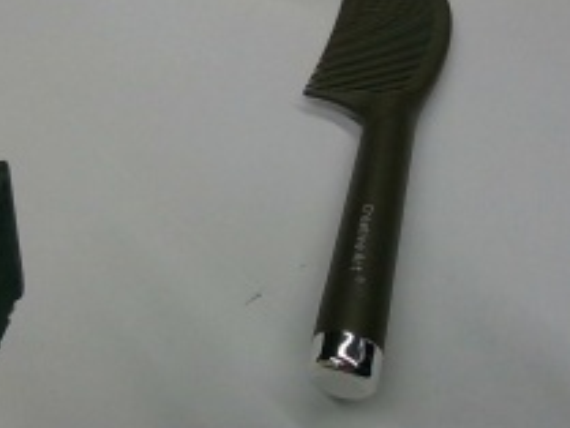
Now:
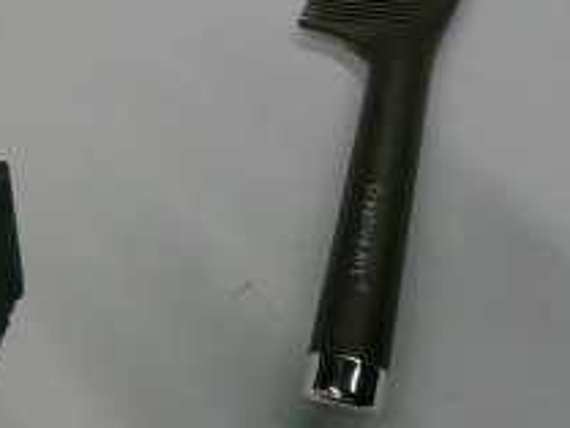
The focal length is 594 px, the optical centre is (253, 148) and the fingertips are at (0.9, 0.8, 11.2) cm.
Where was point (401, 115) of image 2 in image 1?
[390, 156]
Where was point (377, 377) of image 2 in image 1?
[374, 354]
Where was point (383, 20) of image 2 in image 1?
[374, 91]
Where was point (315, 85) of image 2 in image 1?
[315, 140]
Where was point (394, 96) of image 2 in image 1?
[384, 144]
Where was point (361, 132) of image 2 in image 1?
[356, 172]
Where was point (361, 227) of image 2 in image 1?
[358, 235]
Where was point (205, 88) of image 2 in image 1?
[222, 140]
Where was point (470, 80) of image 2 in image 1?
[448, 140]
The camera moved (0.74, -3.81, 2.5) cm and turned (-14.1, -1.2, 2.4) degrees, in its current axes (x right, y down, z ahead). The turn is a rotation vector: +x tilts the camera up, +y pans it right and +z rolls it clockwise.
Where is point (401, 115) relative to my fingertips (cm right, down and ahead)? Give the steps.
Same point in image 1: (390, 156)
Lens distortion: small
Without the rotation = (390, 156) rotated by (14.1, 1.2, -2.4) degrees = (404, 1)
Parallax in y = 1 - 115 = -114 px
Pixels from centre = 1 - 148 = -147 px
Depth = (focal length × move down - pixels from centre × move ahead) / parallax = (594 × (-3.81) - (-147) × 2.5) / (-114) = (-2263.14 - (-367.5)) / (-114) = -1895.64 / (-114) = 16.6 cm
Right of the camera = (x - centre x) × depth / focal length = (401 - 253) × 16.6 / 594 = 4.1 cm
Down from the camera = (y - centre y) × depth / focal length = (115 - 148) × 16.6 / 594 = -0.9 cm
Offset = (right, down, depth) - fingertips = (4.1, -0.9, 16.6) - (0.9, 0.8, 11.2) = (3.2, -1.7, 5.4) cm
Between the fingers? no
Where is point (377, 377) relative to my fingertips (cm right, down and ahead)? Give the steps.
Same point in image 1: (374, 354)
Lens distortion: small
Without the rotation = (374, 354) rotated by (14.1, 1.2, -2.4) degrees = (386, 196)
Parallax in y = 196 - 377 = -181 px
Pixels from centre = 196 - 148 = 48 px
Depth = (focal length × move down - pixels from centre × move ahead) / parallax = (594 × (-3.81) - 48 × 2.5) / (-181) = (-2263.14 - 120) / (-181) = -2383.14 / (-181) = 13.2 cm
Right of the camera = (x - centre x) × depth / focal length = (377 - 253) × 13.2 / 594 = 2.8 cm
Down from the camera = (y - centre y) × depth / focal length = (377 - 148) × 13.2 / 594 = 5.1 cm
Offset = (right, down, depth) - fingertips = (2.8, 5.1, 13.2) - (0.9, 0.8, 11.2) = (1.9, 4.3, 2.0) cm
Between the fingers? no
